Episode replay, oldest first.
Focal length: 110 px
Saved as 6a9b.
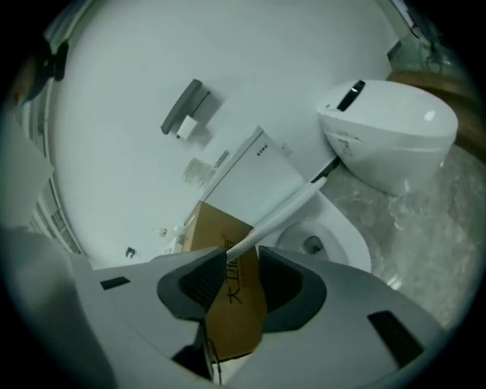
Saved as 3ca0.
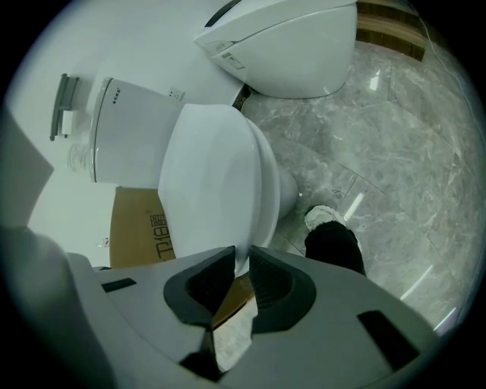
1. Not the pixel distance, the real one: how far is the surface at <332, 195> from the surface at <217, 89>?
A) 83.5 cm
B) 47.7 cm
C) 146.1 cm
A) 83.5 cm
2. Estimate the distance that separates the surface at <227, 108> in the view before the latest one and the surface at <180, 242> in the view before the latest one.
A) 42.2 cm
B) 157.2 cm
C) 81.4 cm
C) 81.4 cm
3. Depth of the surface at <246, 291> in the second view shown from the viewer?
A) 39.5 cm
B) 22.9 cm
A) 39.5 cm
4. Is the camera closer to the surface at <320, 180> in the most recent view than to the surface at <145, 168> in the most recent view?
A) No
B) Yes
A) No
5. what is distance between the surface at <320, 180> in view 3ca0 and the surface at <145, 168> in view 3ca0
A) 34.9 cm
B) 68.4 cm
B) 68.4 cm
